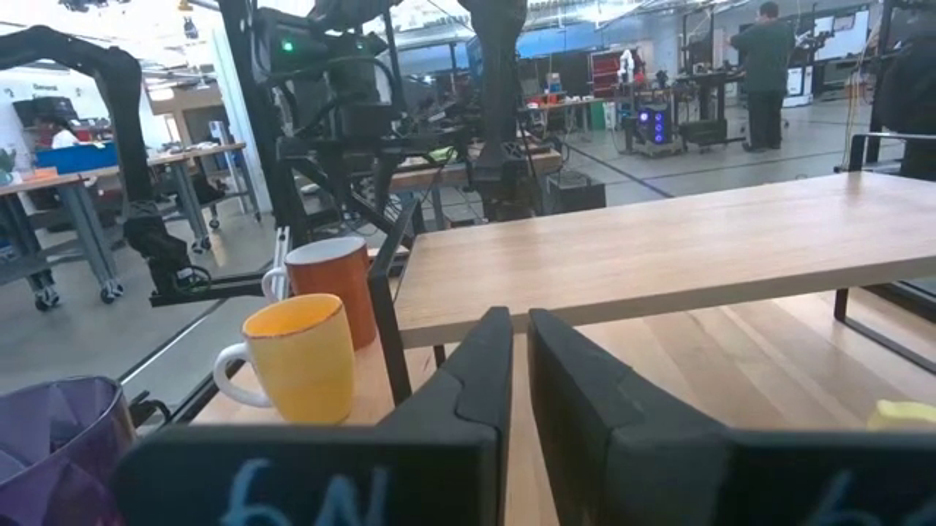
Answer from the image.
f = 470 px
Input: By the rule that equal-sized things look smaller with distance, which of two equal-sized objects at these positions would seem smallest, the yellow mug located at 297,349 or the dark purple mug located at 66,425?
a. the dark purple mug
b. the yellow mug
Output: b
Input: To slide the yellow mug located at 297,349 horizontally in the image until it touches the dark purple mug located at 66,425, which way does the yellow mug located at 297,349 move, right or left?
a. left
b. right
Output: a
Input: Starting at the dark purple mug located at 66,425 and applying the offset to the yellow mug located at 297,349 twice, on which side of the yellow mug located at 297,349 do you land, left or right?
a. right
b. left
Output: a
